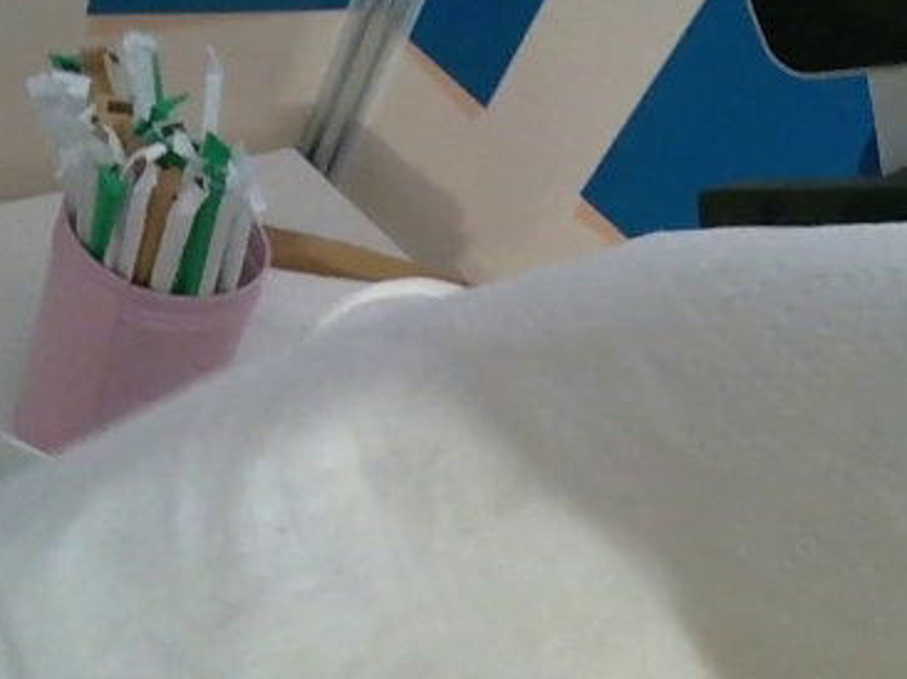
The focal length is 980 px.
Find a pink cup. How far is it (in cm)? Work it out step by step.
Pixel: (117, 345)
Endpoints: (38, 315), (230, 354)
Span in the image = sqrt((230 - 38)^2 + (354 - 315)^2) = 196 px
Physical span ≈ 9.6 cm
Distance from the camera = focal length * physical span / span in the image = 980 * 9.6 / 196 = 48.0 cm
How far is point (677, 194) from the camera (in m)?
0.746
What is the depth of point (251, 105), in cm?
81.2
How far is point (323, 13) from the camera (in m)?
0.794
